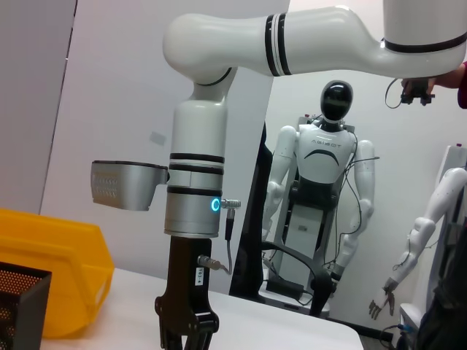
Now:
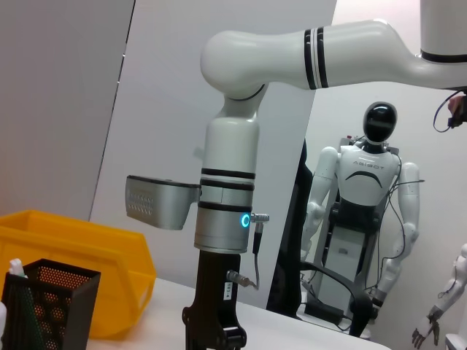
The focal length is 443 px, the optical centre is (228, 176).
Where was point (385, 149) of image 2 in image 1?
[342, 127]
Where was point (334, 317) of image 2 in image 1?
[295, 292]
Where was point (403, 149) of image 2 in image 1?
[358, 127]
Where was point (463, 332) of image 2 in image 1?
[416, 301]
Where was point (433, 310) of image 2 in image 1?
[389, 282]
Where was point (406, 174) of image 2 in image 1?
[361, 152]
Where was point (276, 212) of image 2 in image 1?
[238, 196]
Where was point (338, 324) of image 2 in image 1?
[298, 299]
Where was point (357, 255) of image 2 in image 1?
[316, 232]
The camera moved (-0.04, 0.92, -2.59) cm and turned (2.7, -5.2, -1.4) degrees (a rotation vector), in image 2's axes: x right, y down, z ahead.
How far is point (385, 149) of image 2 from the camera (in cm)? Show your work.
Same point in image 1: (342, 127)
Lens distortion: small
Corrected for the turn = (342, 127) rotated by (-2.7, 5.2, 1.4) degrees = (386, 150)
Disparity in x = 386 - 385 = 1 px, too small to triangulate
Depth ≈ 234.1 cm
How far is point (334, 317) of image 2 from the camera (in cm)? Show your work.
Same point in image 1: (295, 292)
Lens distortion: small
Corrected for the turn = (295, 292) rotated by (-2.7, 5.2, 1.4) degrees = (335, 319)
Disparity in y = 319 - 317 = 2 px, too small to triangulate
Depth ≈ 240.9 cm
